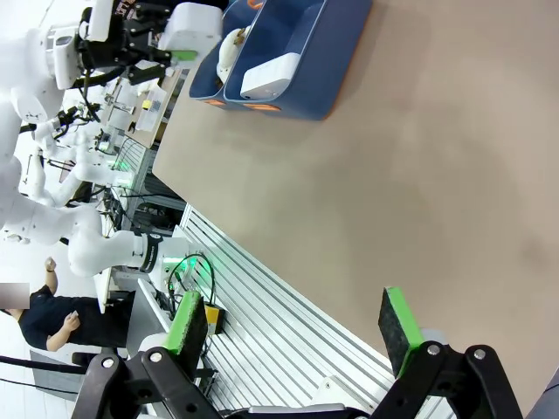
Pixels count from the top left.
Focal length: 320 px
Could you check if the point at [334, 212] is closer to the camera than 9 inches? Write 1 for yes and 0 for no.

0

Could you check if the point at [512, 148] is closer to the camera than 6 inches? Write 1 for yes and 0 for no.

0

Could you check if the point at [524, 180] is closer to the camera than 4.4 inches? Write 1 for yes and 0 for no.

0

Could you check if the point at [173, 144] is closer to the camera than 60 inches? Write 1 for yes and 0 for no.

1

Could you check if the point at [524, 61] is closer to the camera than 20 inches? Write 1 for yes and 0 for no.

1

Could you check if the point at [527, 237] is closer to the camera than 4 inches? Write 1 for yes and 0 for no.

0

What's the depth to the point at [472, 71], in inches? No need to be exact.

12 inches

